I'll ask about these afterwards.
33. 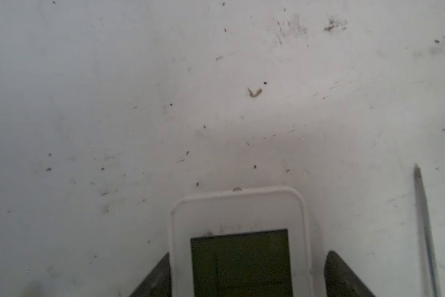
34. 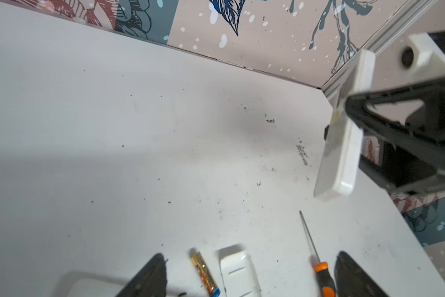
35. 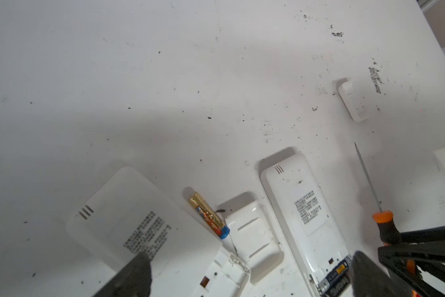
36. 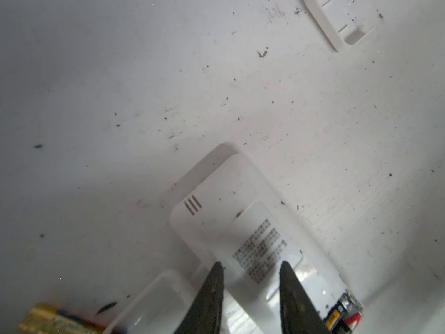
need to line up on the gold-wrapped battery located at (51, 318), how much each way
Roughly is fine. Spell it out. Left by nine centimetres, then down by one centimetre.
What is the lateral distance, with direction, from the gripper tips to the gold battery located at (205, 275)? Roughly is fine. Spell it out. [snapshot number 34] Left by four centimetres.
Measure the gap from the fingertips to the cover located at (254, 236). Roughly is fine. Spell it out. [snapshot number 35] Eleven centimetres.
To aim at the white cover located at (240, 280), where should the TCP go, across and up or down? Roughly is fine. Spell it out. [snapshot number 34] Left by one centimetre, then down by fifteen centimetres.
